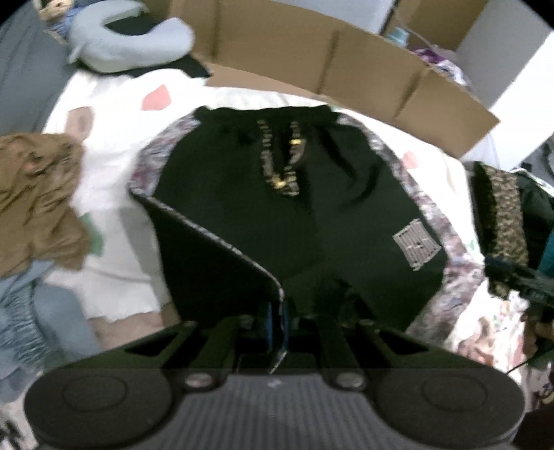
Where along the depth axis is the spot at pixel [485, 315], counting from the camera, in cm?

40.6 centimeters.

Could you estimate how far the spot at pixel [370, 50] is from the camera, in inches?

Estimated at 17.3 inches.

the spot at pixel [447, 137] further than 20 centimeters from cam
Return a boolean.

True

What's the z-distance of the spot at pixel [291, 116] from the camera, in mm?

I'd estimate 457 millimeters.

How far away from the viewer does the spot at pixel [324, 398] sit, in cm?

5.5 centimeters, roughly.

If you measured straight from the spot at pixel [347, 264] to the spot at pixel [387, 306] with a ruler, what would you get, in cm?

Roughly 9.6 centimeters.

